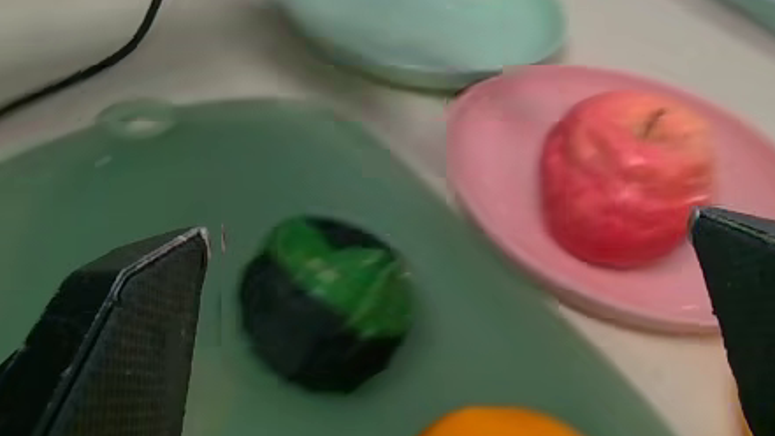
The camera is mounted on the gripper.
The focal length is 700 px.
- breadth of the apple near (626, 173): 7.8 cm
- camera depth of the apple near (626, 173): 28.7 cm
